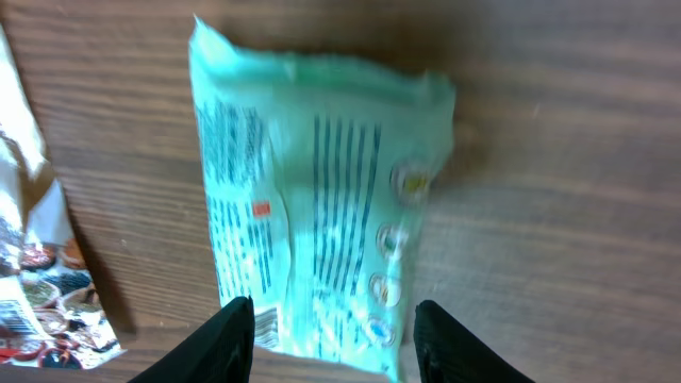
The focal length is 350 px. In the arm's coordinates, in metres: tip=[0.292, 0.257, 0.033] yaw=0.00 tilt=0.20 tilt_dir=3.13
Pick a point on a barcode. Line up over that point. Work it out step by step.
Barcode: at (268, 317)
Spot straight below the gripper: (348, 277)
Offset right in the image ≈ -0.029 m
Offset up in the image ≈ -0.024 m
Image right, in the arm's axes = (cos(yaw), sin(yaw)) = (cos(0.00), sin(0.00)) = (1.000, 0.000)
Image up, in the arm's axes = (-sin(yaw), cos(yaw)) = (0.000, 1.000)
Move = offset right * image right + offset up * image up = -0.029 * (1.000, 0.000) + (-0.024) * (0.000, 1.000) = (-0.029, -0.024) m
Goal = tip + move = (0.292, 0.257) + (-0.029, -0.024) = (0.263, 0.233) m
Length of the move = sqrt((-0.029)^2 + (-0.024)^2) = 0.038 m
Lined up already (within 0.02 m)? 0.038 >= 0.02, so no
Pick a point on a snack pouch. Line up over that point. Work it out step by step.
Snack pouch: at (325, 129)
Spot straight below the gripper: (348, 277)
Offset right in the image ≈ -0.006 m
Offset up in the image ≈ 0.048 m
Image right, in the arm's axes = (cos(yaw), sin(yaw)) = (cos(0.00), sin(0.00)) = (1.000, 0.000)
Image up, in the arm's axes = (-sin(yaw), cos(yaw)) = (0.000, 1.000)
Move = offset right * image right + offset up * image up = -0.006 * (1.000, 0.000) + 0.048 * (0.000, 1.000) = (-0.006, 0.048) m
Goal = tip + move = (0.292, 0.257) + (-0.006, 0.048) = (0.286, 0.305) m
Length of the move = sqrt((-0.006)^2 + 0.048^2) = 0.048 m
Lined up already (within 0.02 m)? 0.048 >= 0.02, so no
